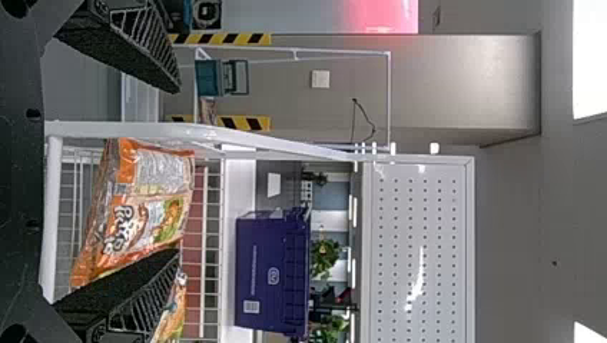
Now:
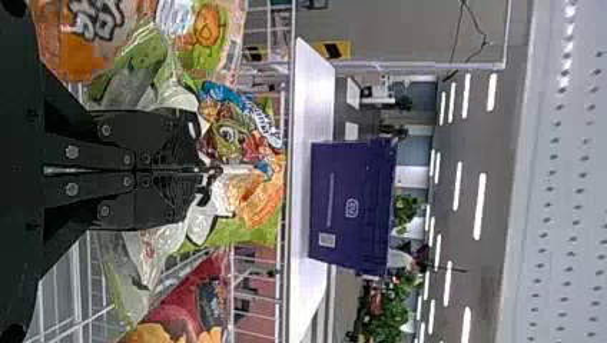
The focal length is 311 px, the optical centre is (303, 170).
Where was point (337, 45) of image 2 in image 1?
[258, 119]
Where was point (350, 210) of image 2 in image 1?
[271, 278]
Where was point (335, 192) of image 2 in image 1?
[258, 262]
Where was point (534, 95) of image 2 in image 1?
[366, 238]
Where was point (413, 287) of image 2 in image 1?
[340, 332]
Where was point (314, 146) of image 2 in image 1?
[238, 221]
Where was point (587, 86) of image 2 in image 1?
[391, 234]
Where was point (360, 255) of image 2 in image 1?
[281, 318]
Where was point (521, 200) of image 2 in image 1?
[365, 300]
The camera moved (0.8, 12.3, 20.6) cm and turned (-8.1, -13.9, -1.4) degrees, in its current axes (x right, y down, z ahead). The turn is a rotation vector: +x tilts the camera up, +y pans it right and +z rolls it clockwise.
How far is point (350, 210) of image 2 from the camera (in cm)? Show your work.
In image 1: (271, 278)
Lens distortion: small
With the camera's turn undone = (271, 278) rotated by (8.1, 13.9, 1.4) degrees = (345, 231)
Disparity in y = 231 - 210 = 21 px
Pixels from centre = 231 - 170 = 61 px
Depth = (focal length * move down - pixels from centre * move ahead) / disparity = (311 * 12.3 - 61 * 20.6) / 21 = (3825.3 - 1256.6) / 21 = 2568.7 / 21 = 122.3 cm
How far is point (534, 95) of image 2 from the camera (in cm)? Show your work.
In image 1: (366, 238)
Lens distortion: small
With the camera's turn undone = (366, 238) rotated by (8.1, 13.9, 1.4) degrees = (447, 199)
Disparity in y = 199 - 95 = 104 px
Pixels from centre = 199 - 170 = 29 px
Depth = (focal length * move down - pixels from centre * move ahead) / disparity = (311 * 12.3 - 29 * 20.6) / 104 = (3825.3 - 597.4) / 104 = 3227.9 / 104 = 31.0 cm
